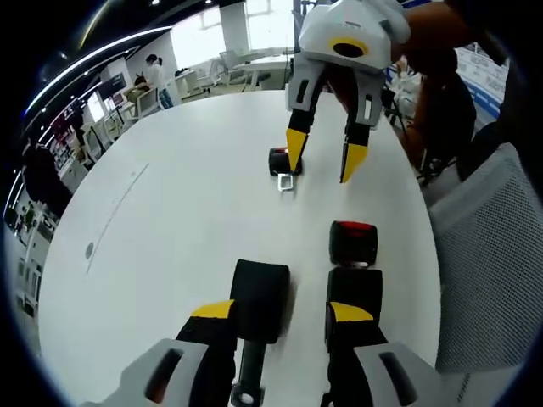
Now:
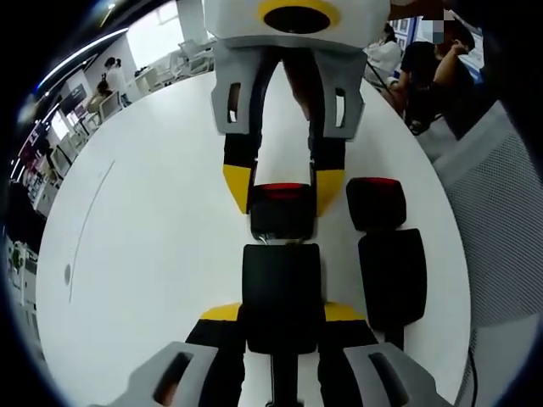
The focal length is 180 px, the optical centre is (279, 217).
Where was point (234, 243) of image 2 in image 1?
[235, 253]
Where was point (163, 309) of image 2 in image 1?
[170, 290]
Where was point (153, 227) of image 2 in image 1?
[176, 227]
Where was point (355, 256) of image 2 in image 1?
[325, 283]
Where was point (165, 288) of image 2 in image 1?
[176, 274]
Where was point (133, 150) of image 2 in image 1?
[169, 155]
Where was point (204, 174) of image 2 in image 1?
[224, 193]
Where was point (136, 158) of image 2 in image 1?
[171, 164]
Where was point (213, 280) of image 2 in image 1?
[213, 276]
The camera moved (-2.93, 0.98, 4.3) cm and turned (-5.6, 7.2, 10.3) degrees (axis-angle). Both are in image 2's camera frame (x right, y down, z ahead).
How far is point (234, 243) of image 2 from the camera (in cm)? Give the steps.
Match in image 1: (235, 253)
Lens distortion: small
Corrected for the turn = (235, 253) rotated by (5.6, -7.2, -10.3) degrees = (217, 246)
Shift in x = 217 - 234 = -17 px
Pixels from centre = 217 - 279 = -62 px
Depth = (focal length * move right - pixels from centre * move ahead) / shift = (180 * (-2.93) - (-62) * 4.3) / (-17) = (-527.4 - (-266.6)) / (-17) = -260.8 / (-17) = 15.3 cm
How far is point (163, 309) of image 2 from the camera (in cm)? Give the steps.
Match in image 1: (170, 290)
Lens distortion: too large to triangulate
Estimated depth: about 12.2 cm
